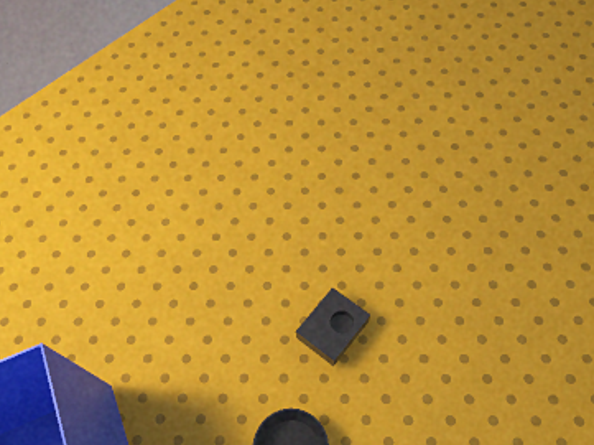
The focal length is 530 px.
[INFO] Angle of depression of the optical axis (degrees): 60
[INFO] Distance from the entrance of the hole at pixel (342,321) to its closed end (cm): 1.1
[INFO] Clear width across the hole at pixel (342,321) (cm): 2.4
